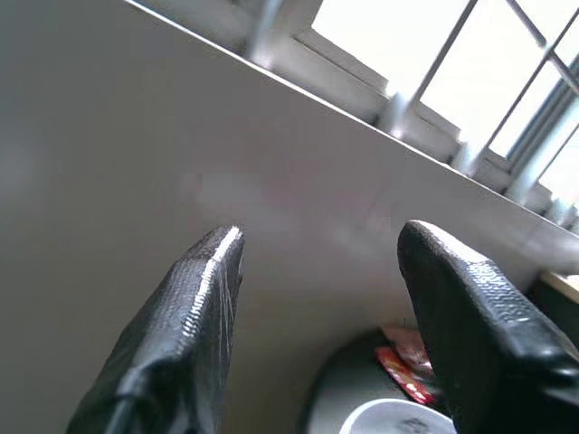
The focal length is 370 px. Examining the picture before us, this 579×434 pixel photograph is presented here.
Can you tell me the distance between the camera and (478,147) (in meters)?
0.574

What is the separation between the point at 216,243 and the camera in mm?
85

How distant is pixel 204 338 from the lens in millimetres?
62

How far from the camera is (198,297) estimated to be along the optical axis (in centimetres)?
6.5

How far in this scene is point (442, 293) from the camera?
0.245 feet

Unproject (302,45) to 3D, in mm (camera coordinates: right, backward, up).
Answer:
(13, -334, 151)

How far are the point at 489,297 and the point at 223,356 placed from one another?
52 millimetres

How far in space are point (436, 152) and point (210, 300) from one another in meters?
0.553

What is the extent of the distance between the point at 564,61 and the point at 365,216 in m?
0.507

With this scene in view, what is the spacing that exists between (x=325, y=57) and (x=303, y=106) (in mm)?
103

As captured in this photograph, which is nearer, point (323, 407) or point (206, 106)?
point (206, 106)

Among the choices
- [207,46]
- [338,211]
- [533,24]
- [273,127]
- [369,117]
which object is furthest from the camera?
[533,24]

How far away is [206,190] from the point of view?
281mm

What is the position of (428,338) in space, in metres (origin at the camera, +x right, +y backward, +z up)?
(0.032, -0.083, -0.029)

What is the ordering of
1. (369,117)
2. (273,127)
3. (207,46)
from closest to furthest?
1. (207,46)
2. (273,127)
3. (369,117)

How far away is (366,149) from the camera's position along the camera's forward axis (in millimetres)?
329

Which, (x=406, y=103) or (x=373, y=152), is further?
(x=406, y=103)

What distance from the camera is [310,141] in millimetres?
298

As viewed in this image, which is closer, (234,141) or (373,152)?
(234,141)

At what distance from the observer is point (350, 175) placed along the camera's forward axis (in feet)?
1.106

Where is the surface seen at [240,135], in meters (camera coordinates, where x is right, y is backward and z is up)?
(-0.036, -0.270, 0.056)

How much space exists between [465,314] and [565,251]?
86.0 cm

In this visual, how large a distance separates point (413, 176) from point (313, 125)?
0.463ft
